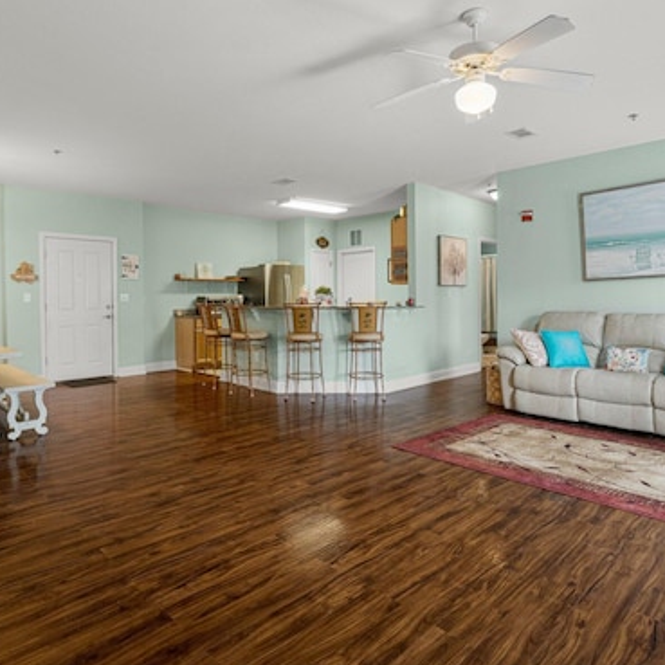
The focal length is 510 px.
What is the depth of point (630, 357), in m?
4.582
